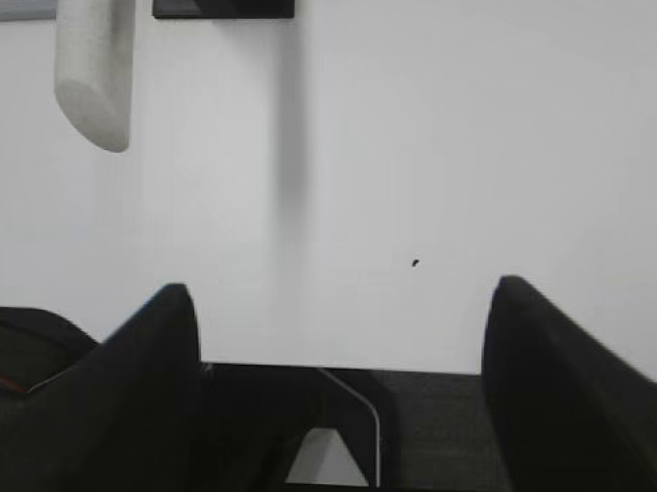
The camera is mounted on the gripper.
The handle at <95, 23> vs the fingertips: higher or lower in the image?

In the image, the handle at <95, 23> appears higher than the fingertips.

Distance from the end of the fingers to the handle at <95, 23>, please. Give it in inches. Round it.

Around 5 in to the handle at <95, 23>.

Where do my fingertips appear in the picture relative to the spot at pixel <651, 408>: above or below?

In the picture, the fingertips are above the spot at pixel <651, 408>.

